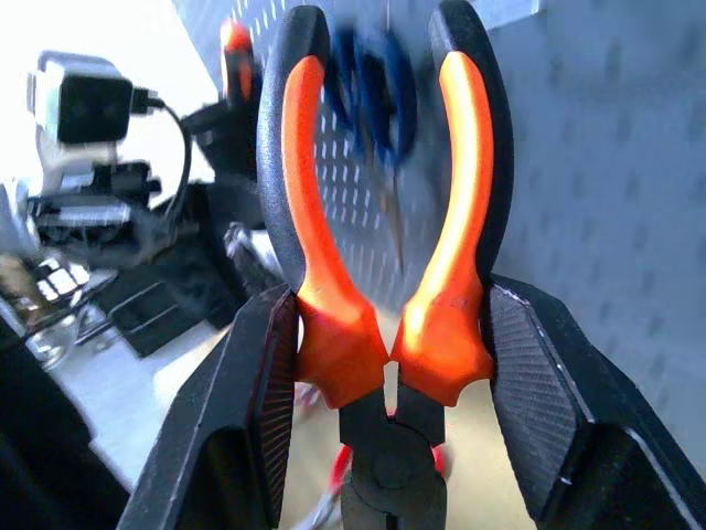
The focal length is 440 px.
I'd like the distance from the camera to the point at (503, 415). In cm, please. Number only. 8.4
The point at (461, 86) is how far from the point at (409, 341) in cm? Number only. 5.5
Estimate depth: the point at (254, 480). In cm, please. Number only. 6.5
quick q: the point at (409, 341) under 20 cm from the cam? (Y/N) Y
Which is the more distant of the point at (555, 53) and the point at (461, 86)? point at (555, 53)
